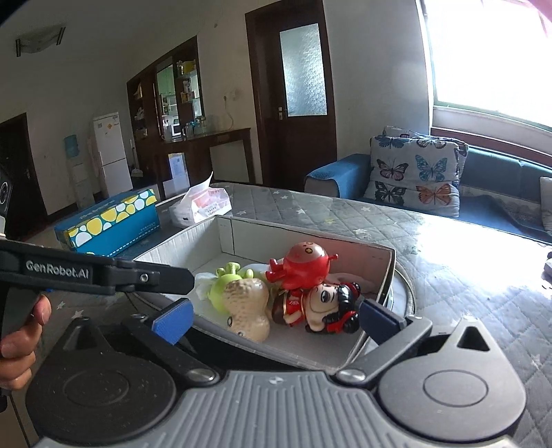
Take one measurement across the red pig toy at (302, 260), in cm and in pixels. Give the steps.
True size ~ 5.4 cm
Endpoints: (287, 289), (312, 242)
Size in the image = sqrt((312 - 287)**2 + (289 - 242)**2) = 53 px
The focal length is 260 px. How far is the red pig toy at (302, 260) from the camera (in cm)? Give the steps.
Depth = focal length * true size / size in the image = 260 * 5.4 / 53 = 26.5 cm
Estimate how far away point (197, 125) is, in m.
2.656
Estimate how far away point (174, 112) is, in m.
3.753
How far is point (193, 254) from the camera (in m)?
0.383
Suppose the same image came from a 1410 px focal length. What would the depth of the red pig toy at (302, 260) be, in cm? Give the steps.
Depth = focal length * true size / size in the image = 1410 * 5.4 / 53 = 143.7 cm
